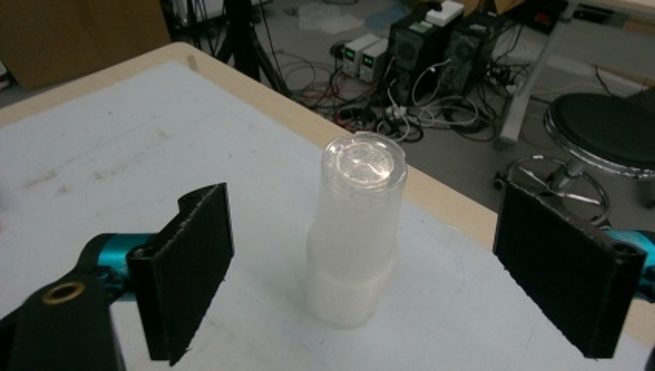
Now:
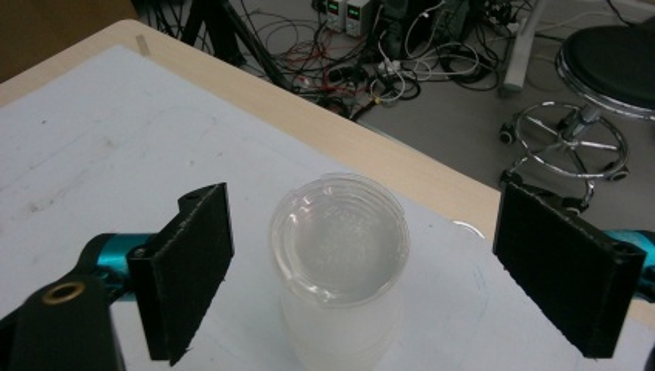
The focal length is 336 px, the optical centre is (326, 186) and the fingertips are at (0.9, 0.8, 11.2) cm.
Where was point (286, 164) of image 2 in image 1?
[307, 165]
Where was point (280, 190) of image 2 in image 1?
[301, 184]
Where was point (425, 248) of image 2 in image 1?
[416, 237]
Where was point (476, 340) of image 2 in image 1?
[453, 309]
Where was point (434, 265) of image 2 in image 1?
[423, 250]
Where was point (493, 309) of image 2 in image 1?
[468, 287]
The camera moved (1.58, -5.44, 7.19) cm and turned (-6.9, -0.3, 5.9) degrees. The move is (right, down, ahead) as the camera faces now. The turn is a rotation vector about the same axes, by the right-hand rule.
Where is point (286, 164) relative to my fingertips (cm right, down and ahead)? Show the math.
Match in image 1: (307, 165)
Lens distortion: small
Without the rotation = (307, 165) rotated by (6.9, 0.3, -5.9) degrees = (304, 126)
Parallax in y = 126 - 164 = -38 px
Pixels from centre = 126 - 186 = -60 px
Depth = (focal length × move down - pixels from centre × move ahead) / parallax = (336 × (-5.44) - (-60) × 7.19) / (-38) = (-1827.84 - (-431.4)) / (-38) = -1396.44 / (-38) = 36.7 cm
Right of the camera = (x - centre x) × depth / focal length = (286 - 326) × 36.7 / 336 = -4.4 cm
Down from the camera = (y - centre y) × depth / focal length = (164 - 186) × 36.7 / 336 = -2.4 cm
From the fingertips = (right, down, depth) - fingertips = (-4.4, -2.4, 36.7) - (0.9, 0.8, 11.2) = (-5.3, -3.2, 25.5) cm
Between the fingers? no
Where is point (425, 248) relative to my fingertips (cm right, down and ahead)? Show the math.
Match in image 1: (416, 237)
Lens distortion: small
Without the rotation = (416, 237) rotated by (6.9, 0.3, -5.9) degrees = (420, 187)
Parallax in y = 187 - 248 = -61 px
Pixels from centre = 187 - 186 = 1 px
Depth = (focal length × move down - pixels from centre × move ahead) / parallax = (336 × (-5.44) - 1 × 7.19) / (-61) = (-1827.84 - 7.19) / (-61) = -1835.03 / (-61) = 30.1 cm
Right of the camera = (x - centre x) × depth / focal length = (425 - 326) × 30.1 / 336 = 8.9 cm
Down from the camera = (y - centre y) × depth / focal length = (248 - 186) × 30.1 / 336 = 5.6 cm
From the fingertips = (right, down, depth) - fingertips = (8.9, 5.6, 30.1) - (0.9, 0.8, 11.2) = (8.0, 4.8, 18.9) cm
Between the fingers? no
